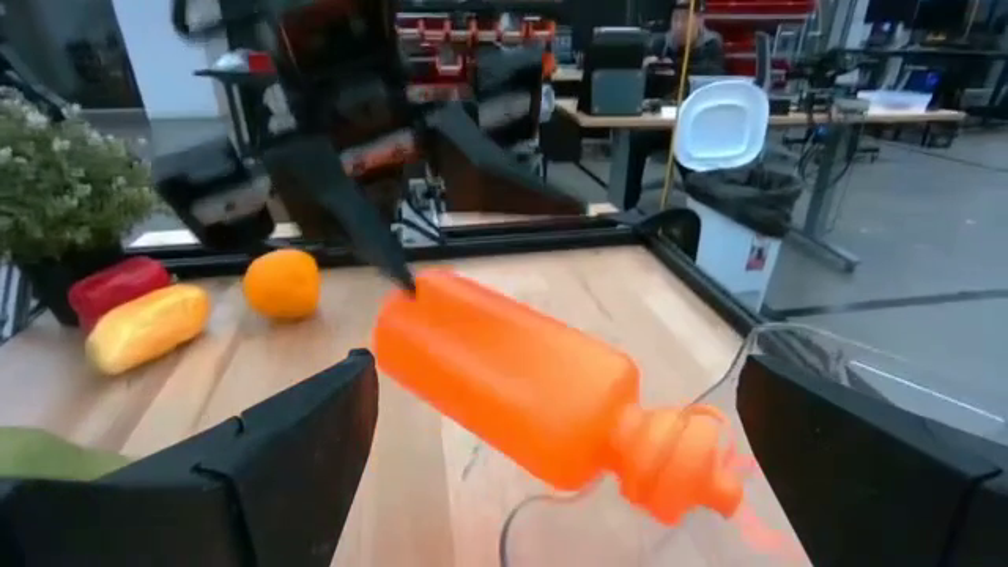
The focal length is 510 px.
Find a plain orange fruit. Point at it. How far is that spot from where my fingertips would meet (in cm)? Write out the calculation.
Where the fingertips would meet: pixel (556, 370), depth ~ 10.9 cm
Plain orange fruit: pixel (281, 282), depth ~ 50.8 cm
Ahead = object depth - fingertip depth = 50.8 - 10.9 = 39.9 cm
Right of the fingertips ~ -23.8 cm
Down from the fingertips ~ -2.0 cm
Total distance = sqrt(ahead**2 + right**2 + down**2) = sqrt(39.9**2 + (-23.8)**2 + (-2.0)**2) = 46.5 cm
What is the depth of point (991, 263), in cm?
257.7
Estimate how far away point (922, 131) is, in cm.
254.0
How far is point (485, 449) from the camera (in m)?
0.373
